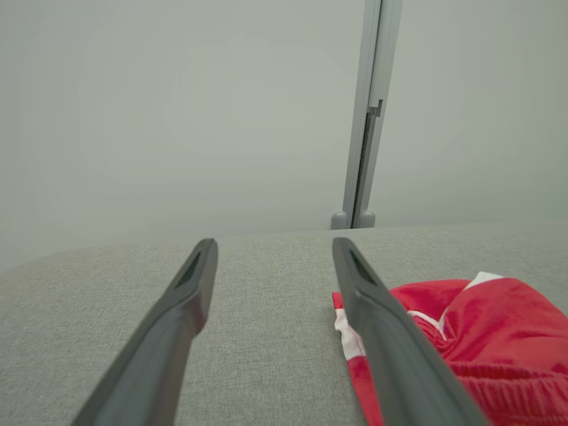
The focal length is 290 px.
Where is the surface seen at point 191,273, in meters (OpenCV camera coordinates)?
(-0.028, 0.019, 0.089)

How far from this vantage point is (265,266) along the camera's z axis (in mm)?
327

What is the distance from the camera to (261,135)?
647mm

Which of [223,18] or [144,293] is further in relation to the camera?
[223,18]

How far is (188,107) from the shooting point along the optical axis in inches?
23.86

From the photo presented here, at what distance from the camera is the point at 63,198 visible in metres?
0.652

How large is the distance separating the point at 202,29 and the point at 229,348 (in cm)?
57.1

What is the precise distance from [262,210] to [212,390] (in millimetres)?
548

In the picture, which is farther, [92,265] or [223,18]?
[223,18]

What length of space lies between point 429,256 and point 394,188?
1.404 feet

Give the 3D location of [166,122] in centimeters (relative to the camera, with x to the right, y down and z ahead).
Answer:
(-24.6, -19.0, 61.4)

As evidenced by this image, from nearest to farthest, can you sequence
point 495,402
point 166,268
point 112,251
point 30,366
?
point 495,402
point 30,366
point 166,268
point 112,251

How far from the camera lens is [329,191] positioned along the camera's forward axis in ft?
2.375

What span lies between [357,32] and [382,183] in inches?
13.30

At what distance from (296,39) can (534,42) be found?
527mm

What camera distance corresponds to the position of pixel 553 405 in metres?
0.122

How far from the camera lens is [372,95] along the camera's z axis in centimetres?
64.5

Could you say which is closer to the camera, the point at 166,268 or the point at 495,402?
the point at 495,402

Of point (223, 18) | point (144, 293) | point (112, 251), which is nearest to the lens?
point (144, 293)

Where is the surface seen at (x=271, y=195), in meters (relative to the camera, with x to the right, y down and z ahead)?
(-0.029, -0.042, 0.711)

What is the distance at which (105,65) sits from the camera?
55.6 centimetres

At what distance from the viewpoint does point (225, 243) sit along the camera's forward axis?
0.379 m

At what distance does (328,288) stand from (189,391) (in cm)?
15.3
